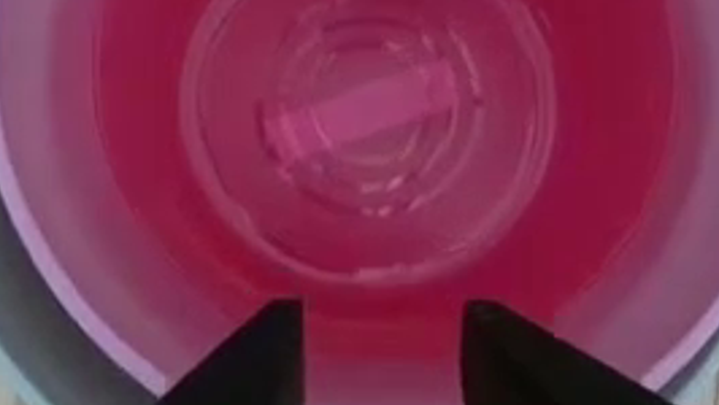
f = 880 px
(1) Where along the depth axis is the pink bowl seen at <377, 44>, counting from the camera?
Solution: Estimated at 223 millimeters.
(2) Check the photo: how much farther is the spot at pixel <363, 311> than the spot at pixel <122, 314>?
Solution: 56 millimeters farther.
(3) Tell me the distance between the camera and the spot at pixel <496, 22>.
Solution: The spot at pixel <496, 22> sits about 223 millimeters away.
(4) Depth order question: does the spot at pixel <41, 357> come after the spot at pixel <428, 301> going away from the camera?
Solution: No.
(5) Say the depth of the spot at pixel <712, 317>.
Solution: Estimated at 157 millimeters.
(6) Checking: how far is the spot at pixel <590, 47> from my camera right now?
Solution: Somewhere near 205 millimeters.
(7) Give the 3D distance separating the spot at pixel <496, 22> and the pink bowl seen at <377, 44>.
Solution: Estimated: 30 millimeters.
